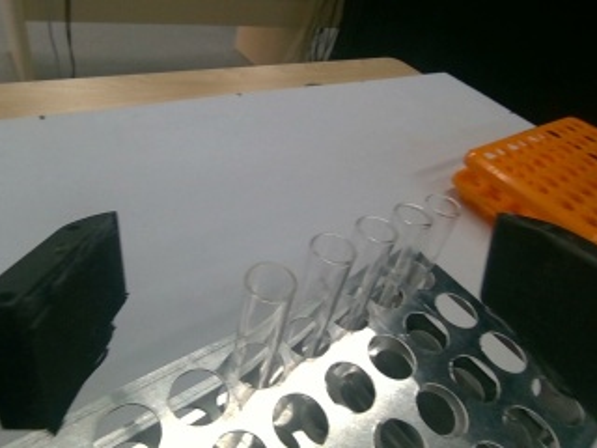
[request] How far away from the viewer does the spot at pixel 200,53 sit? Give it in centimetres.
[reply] ~208.1 centimetres.
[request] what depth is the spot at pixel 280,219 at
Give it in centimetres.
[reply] ~31.3 centimetres.
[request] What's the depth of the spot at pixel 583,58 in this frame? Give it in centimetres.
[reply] ~102.5 centimetres.
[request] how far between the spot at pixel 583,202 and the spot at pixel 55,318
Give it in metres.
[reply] ~0.402 metres.
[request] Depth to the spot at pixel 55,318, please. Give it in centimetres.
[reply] ~6.2 centimetres.
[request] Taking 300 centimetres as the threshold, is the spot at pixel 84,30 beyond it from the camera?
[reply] No.
